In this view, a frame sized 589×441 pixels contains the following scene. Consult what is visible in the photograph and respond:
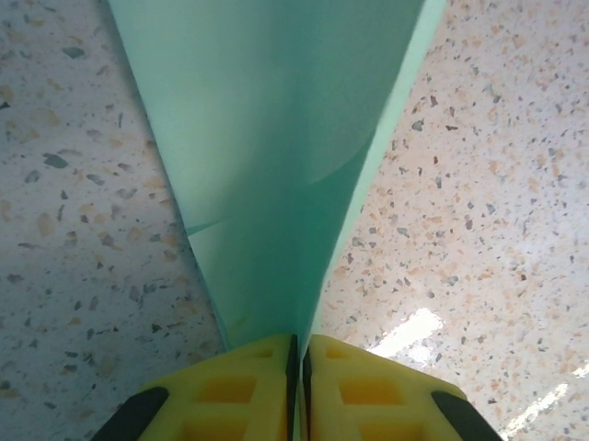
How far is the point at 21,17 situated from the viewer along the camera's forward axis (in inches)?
3.22

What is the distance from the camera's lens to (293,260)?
0.305 feet

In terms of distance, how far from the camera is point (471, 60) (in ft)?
0.375

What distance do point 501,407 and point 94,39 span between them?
15.6cm

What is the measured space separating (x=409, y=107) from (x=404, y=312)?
0.201ft

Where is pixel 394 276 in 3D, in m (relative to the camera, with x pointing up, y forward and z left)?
(-0.016, 0.104, -0.029)

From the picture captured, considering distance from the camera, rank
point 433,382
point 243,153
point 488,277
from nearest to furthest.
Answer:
point 433,382
point 243,153
point 488,277

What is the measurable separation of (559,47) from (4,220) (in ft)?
0.574

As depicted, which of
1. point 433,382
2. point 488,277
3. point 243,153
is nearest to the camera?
point 433,382

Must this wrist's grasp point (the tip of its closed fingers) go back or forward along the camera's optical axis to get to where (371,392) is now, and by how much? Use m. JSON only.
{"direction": "back", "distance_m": 0.023}

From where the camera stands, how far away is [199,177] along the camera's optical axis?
0.087 meters

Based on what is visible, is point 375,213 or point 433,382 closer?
point 433,382

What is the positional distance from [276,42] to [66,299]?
0.082 meters

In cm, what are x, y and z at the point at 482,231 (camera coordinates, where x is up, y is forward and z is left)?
(-0.4, 11.3, -6.0)

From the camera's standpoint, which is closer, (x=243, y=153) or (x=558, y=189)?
(x=243, y=153)

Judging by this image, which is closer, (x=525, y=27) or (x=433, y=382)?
(x=433, y=382)

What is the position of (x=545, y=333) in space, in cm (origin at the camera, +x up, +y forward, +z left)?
(-3.8, 11.9, -8.4)

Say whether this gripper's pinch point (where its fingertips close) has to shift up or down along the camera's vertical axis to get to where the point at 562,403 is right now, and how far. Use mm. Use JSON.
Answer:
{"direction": "down", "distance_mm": 28}

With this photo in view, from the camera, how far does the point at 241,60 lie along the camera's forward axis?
0.297ft

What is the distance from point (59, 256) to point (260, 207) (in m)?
0.048

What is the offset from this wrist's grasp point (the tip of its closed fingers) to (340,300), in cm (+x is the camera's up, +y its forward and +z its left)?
(1.2, 0.7, -1.2)

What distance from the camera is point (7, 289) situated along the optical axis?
0.079 metres

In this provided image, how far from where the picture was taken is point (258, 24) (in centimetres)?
9.3

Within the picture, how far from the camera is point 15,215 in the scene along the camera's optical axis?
80 millimetres

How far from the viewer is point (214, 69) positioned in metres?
0.088

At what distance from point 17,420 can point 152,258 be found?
0.045 meters

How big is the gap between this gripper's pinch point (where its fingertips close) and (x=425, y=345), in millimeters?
40
